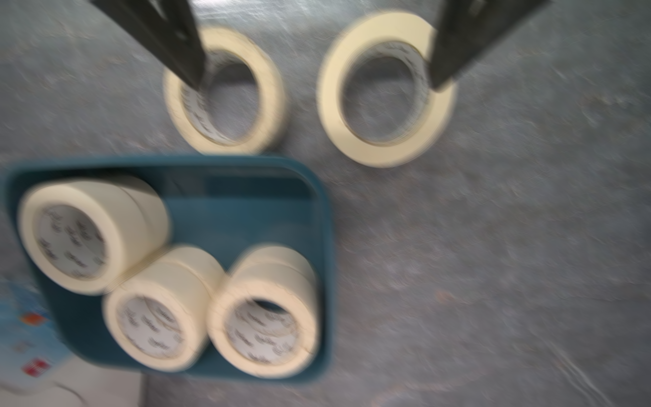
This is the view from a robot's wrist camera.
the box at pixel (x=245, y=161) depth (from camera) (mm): 192
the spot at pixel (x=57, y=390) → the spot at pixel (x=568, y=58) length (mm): 620
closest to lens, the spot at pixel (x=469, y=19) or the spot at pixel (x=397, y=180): spot at pixel (x=469, y=19)
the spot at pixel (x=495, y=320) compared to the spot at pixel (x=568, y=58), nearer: spot at pixel (x=568, y=58)
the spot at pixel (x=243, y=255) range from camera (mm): 289
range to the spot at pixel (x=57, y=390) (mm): 260
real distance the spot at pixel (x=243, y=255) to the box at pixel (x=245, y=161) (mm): 139
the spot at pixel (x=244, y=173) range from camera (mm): 266
